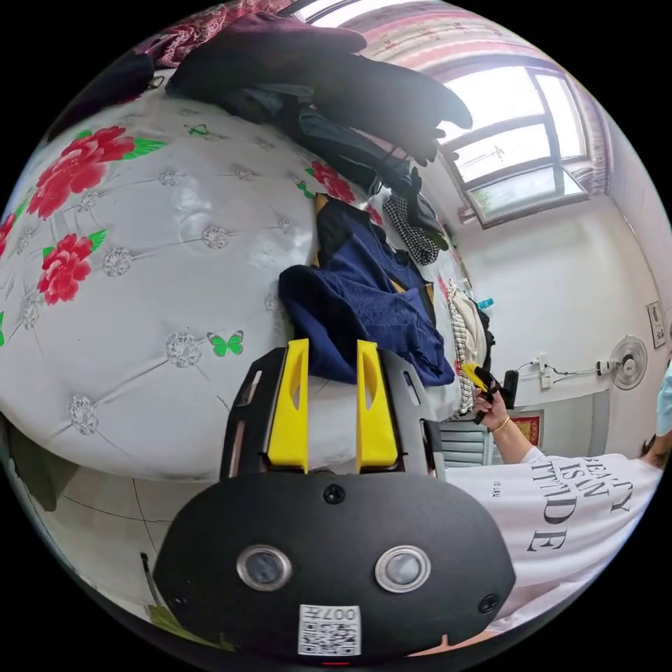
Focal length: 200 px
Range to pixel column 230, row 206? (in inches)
I'd estimate 8.9 in.
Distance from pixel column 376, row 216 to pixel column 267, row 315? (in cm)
About 54.4 cm, straight-line.
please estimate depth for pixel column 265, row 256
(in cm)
Roughly 25.9 cm from the viewpoint.
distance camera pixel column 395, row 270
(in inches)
21.2 in from the camera.
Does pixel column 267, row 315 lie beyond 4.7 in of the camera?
Yes
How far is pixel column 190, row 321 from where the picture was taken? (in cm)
Looks like 17.5 cm.
